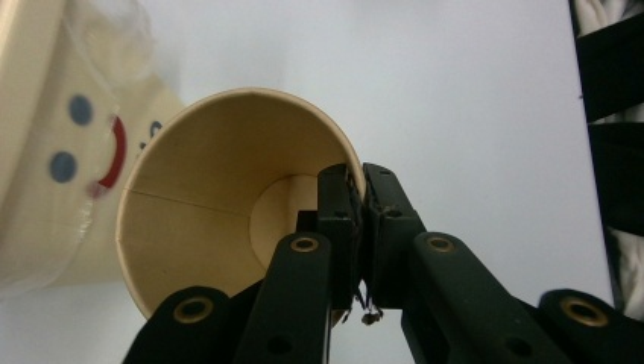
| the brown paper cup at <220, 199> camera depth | 17 centimetres |
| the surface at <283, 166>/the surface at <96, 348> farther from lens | The surface at <96, 348> |
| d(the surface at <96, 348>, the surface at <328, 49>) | 28 centimetres |
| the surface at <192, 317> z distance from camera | 6 centimetres |
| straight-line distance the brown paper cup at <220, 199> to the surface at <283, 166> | 4 centimetres |
